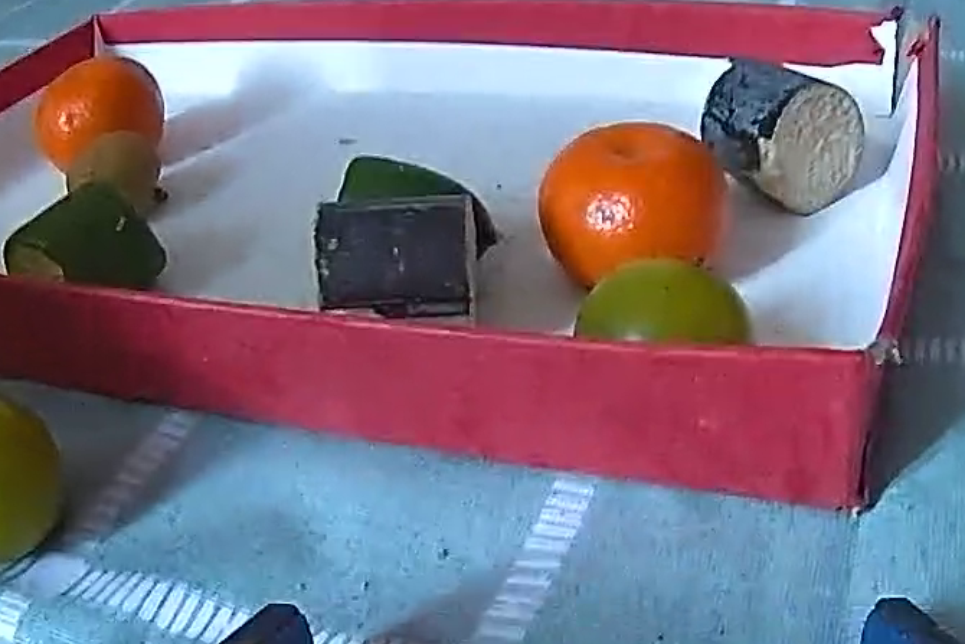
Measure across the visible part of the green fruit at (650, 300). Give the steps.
Real size ≈ 3.1 cm
Endpoints: (582, 298), (744, 305)
Size in the image = √((744 − 582)² + (305 − 298)²) = 162 px
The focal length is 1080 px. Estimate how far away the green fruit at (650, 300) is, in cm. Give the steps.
Distance = focal length × real size / size in the image = 1080 × 3.1 / 162 = 20.7 cm
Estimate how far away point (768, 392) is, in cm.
17.8
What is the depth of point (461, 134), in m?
0.336
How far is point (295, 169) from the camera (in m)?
0.324
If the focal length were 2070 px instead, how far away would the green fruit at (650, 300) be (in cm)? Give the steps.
Distance = focal length × real size / size in the image = 2070 × 3.1 / 162 = 39.6 cm
